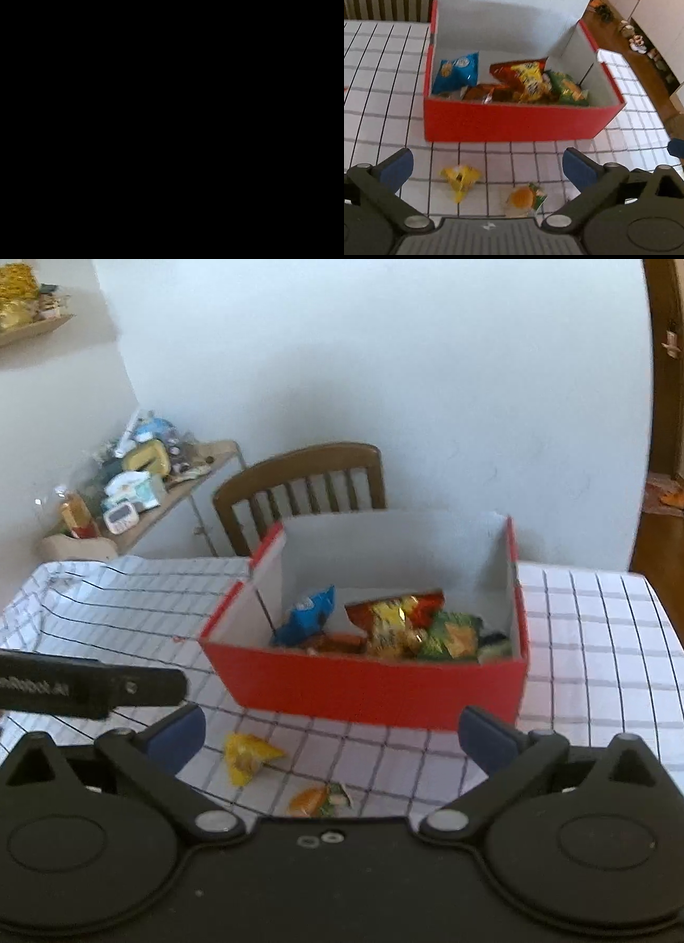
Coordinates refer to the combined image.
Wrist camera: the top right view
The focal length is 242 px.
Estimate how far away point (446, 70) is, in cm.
37.8
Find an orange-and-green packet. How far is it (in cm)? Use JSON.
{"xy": [526, 197], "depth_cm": 27.9}
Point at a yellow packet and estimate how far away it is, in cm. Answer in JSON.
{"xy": [461, 178], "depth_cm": 27.6}
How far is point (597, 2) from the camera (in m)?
2.504
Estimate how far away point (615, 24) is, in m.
2.372
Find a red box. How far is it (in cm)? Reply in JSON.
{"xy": [516, 119], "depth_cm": 29.7}
